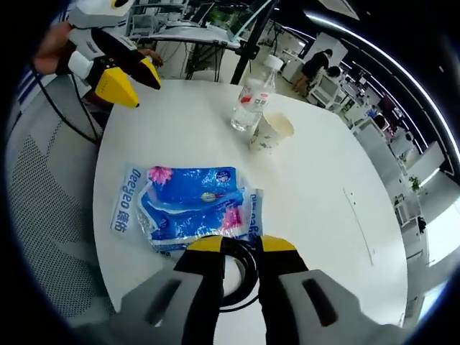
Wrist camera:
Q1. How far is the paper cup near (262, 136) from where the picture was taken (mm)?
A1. 269 millimeters

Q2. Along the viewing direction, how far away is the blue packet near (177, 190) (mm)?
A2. 190 millimeters

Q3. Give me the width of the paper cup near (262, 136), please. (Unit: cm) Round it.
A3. 5 centimeters

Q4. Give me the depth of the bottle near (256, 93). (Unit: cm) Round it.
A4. 25 centimeters

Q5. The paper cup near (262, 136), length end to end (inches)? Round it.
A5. 4 inches

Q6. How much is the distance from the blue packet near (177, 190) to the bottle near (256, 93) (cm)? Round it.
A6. 21 centimeters

